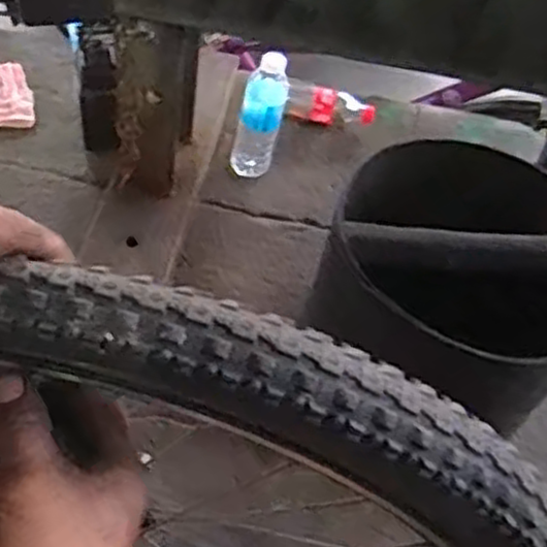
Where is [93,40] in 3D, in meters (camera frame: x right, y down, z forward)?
(-0.268, -0.347, 1.120)

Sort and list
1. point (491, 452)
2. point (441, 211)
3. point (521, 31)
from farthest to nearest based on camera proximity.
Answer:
point (441, 211), point (521, 31), point (491, 452)

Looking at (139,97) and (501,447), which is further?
(139,97)

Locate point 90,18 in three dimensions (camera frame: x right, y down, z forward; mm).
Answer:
(-263, -368, 1081)

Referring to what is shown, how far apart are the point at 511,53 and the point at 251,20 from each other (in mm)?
257

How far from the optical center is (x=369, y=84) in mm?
1543

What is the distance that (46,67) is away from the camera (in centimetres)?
133.4

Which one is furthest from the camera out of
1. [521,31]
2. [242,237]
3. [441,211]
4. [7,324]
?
[242,237]

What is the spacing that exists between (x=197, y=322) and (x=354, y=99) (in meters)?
1.065

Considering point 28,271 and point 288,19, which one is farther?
point 288,19

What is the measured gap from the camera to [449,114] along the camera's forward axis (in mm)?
1414

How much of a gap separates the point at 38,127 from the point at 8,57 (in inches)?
7.95

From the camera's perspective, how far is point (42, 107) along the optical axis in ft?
4.153

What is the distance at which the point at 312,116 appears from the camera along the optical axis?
132.1 cm

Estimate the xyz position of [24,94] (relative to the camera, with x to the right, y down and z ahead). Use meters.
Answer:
(-0.426, -0.307, 1.277)

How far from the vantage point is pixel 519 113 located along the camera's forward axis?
1483mm

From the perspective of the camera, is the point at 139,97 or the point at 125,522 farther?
the point at 139,97

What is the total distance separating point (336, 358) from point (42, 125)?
1031mm

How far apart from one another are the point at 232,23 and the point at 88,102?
417 mm

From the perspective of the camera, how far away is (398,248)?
838mm

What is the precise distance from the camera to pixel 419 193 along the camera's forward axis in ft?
2.961

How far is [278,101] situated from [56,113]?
380 millimetres

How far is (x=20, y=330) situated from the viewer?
325mm
